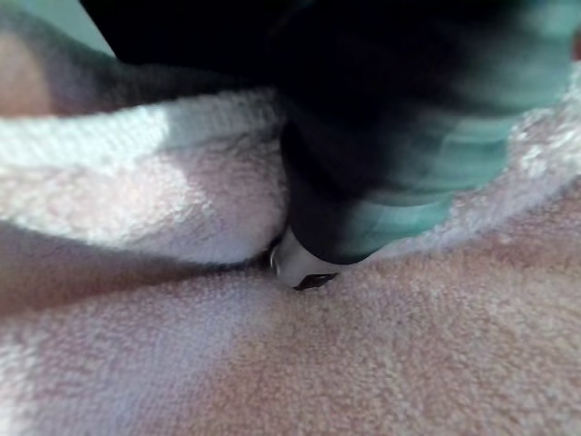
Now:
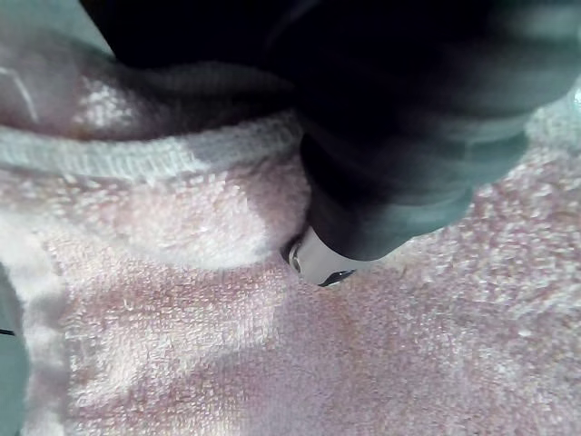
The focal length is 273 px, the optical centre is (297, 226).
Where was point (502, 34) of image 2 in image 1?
on the gripper
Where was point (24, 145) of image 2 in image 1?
out of view
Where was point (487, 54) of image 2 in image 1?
on the gripper
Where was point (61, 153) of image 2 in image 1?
out of view
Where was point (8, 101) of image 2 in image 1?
out of view
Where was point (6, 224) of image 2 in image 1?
out of view
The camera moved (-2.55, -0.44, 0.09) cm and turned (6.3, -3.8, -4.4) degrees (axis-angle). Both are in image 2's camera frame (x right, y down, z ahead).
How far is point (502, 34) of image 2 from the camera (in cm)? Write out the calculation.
In image 1: it moves with the camera, so can't triangulate
Depth ≈ 4.7 cm
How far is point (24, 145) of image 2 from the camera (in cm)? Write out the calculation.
In image 1: out of view, so can't triangulate
Depth ≈ 8.9 cm
